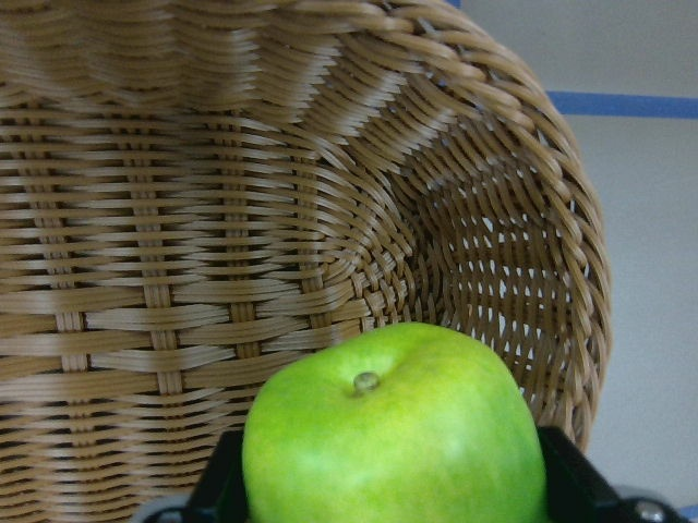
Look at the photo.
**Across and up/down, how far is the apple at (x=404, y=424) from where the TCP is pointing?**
1 mm to the right, then 23 mm up

